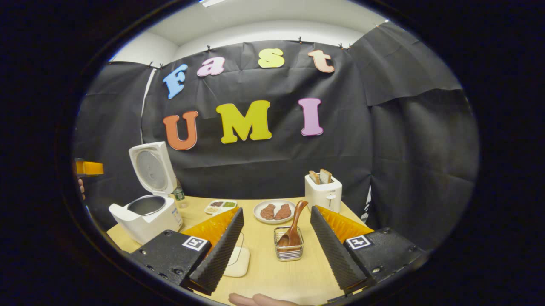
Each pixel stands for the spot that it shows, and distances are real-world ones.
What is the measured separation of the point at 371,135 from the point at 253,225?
41.56 inches

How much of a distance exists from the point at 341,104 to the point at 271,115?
536mm

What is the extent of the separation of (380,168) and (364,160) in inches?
6.07

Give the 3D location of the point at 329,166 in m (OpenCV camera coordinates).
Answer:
(0.397, 0.090, 0.922)

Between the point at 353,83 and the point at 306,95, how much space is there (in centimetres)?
46.3

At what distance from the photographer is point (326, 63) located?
2.757 feet

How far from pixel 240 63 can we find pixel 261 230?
3.970ft

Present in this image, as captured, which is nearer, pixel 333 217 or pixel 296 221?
pixel 333 217

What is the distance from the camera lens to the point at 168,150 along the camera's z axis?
31.15 inches

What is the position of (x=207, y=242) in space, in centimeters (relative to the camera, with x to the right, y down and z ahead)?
(-4.4, 6.5, 6.4)

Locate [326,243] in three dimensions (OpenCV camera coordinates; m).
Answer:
(0.043, 0.082, 0.085)

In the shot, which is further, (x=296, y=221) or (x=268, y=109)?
(x=268, y=109)

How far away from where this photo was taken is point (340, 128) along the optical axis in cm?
89.3

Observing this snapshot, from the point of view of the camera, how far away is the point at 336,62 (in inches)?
32.59

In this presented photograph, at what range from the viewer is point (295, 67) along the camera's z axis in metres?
0.844

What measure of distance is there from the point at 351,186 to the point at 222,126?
107.0 cm

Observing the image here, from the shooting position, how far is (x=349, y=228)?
8.7 cm

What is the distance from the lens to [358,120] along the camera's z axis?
2.861 ft

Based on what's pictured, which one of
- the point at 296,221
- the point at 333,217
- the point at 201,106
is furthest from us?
the point at 201,106

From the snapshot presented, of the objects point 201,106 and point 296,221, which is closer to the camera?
point 296,221

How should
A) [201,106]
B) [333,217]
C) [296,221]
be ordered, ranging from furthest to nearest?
1. [201,106]
2. [296,221]
3. [333,217]

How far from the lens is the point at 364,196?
909 millimetres

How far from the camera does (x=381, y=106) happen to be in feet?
2.290
